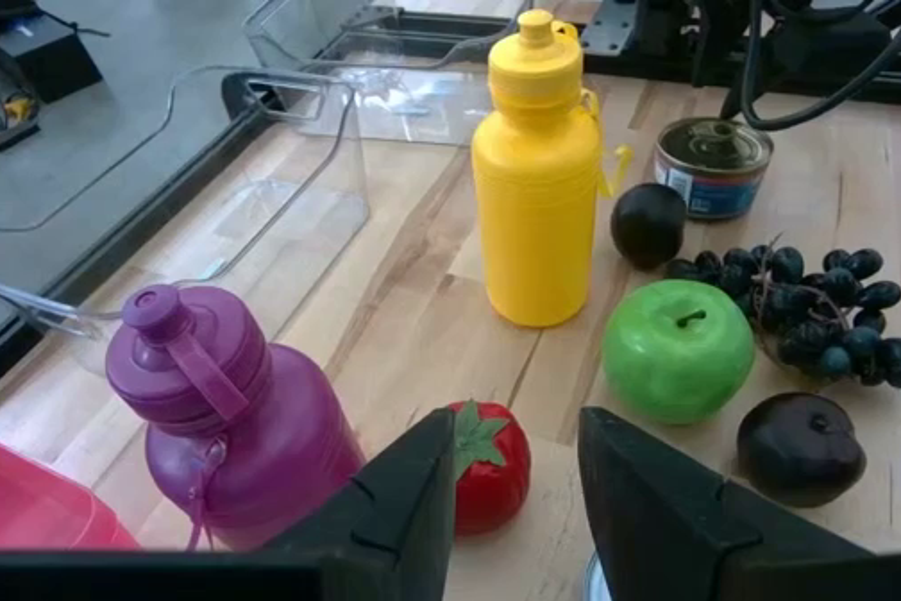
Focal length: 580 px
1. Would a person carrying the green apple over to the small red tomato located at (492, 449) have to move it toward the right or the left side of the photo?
left
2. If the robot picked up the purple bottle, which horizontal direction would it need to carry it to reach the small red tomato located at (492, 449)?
right
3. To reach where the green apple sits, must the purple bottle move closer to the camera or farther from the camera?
farther
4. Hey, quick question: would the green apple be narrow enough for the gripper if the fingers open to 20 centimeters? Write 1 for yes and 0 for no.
1
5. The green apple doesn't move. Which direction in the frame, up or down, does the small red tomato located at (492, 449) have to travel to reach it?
up
